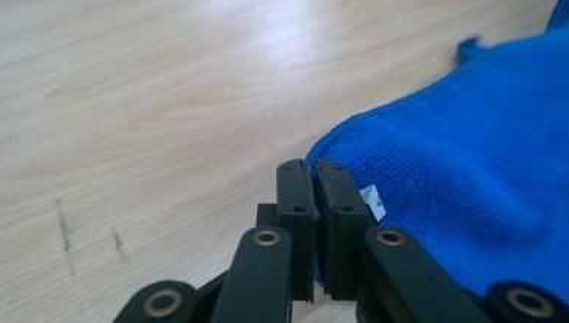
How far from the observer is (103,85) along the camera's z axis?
201 mm

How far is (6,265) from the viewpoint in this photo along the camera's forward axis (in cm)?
13.7

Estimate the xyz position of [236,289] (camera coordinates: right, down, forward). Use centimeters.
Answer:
(-0.8, 2.3, 5.6)

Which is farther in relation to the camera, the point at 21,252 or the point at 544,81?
the point at 544,81

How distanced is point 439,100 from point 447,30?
9.9 centimetres

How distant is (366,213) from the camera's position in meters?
0.08

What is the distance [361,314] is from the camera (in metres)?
0.07

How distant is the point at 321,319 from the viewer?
12.9 cm

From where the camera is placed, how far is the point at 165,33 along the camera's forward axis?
0.23 metres

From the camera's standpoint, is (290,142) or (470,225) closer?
(470,225)

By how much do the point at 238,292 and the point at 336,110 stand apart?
153mm

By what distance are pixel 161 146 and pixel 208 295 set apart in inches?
5.00

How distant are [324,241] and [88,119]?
0.17 meters

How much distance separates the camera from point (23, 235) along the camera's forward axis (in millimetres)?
145

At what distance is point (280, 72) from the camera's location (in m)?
0.21

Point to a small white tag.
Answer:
[372, 200]

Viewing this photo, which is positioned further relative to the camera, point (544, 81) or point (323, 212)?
point (544, 81)

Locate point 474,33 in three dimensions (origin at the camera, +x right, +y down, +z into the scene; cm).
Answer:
(14.0, -9.4, 24.1)
